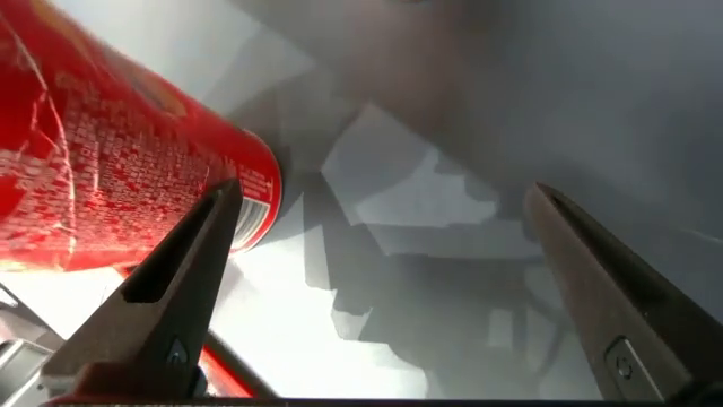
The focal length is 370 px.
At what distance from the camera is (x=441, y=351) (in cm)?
18.2

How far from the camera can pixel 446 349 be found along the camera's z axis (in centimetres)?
18.2

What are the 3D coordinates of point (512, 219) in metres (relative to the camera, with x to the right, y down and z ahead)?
(0.079, 0.008, 0.189)

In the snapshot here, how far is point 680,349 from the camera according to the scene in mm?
66

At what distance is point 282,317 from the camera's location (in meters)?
0.197

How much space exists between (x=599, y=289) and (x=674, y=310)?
0.014 meters

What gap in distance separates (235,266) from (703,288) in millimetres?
230

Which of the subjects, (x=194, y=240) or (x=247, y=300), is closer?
(x=194, y=240)

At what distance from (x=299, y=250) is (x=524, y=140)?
13.0 centimetres

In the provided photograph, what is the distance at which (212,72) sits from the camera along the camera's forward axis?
0.226 metres

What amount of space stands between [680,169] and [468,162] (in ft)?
0.318

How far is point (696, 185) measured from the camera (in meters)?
0.170

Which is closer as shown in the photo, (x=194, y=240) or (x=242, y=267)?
(x=194, y=240)

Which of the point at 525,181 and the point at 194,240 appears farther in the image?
the point at 525,181

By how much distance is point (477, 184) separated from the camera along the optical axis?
19.3 cm

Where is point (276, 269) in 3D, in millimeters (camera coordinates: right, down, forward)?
(-44, 36, 201)

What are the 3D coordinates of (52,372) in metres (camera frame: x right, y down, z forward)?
(-0.052, 0.029, 0.063)

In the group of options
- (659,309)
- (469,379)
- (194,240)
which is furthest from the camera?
(469,379)

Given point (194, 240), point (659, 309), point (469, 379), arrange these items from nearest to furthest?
point (659, 309) → point (194, 240) → point (469, 379)

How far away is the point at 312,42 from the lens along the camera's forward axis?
221 mm

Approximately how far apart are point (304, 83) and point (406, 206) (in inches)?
3.71

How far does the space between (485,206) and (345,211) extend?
7.4 centimetres

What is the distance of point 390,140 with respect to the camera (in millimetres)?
204
